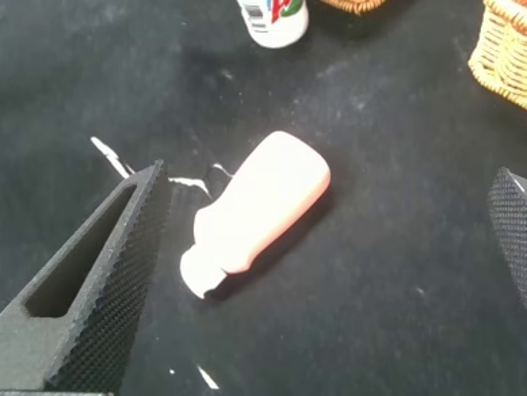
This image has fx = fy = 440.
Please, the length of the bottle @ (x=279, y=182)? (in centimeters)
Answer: Roughly 11.6 centimeters.
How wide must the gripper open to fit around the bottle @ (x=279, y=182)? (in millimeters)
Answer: Roughly 45 millimeters.
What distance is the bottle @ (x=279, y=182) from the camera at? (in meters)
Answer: Roughly 0.283 meters.
